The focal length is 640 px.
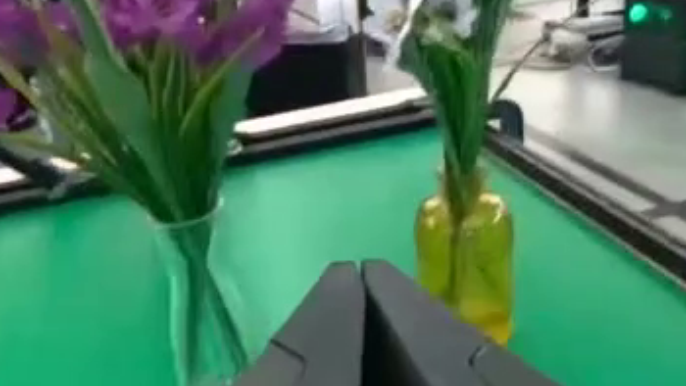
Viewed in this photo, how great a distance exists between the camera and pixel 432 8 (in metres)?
0.340

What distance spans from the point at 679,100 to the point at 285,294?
3770 mm

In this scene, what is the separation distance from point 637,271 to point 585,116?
3362 mm

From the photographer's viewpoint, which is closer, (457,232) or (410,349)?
(410,349)

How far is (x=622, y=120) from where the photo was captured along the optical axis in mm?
3537

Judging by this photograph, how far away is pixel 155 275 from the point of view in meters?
0.586

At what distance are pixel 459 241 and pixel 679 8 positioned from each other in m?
3.960

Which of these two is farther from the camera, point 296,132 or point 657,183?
point 657,183

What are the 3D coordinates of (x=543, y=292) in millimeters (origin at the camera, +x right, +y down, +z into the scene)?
(152, 76, 502)

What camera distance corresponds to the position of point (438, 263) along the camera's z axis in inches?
17.17

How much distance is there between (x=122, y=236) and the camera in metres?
0.673

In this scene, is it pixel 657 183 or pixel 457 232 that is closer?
pixel 457 232

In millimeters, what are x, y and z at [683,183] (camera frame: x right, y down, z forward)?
(1420, -42, 2794)

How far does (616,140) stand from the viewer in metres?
3.294

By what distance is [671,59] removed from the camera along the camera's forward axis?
12.803ft

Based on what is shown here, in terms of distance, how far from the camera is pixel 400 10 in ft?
0.960

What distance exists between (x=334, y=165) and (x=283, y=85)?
2.202 m

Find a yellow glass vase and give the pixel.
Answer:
(465, 253)
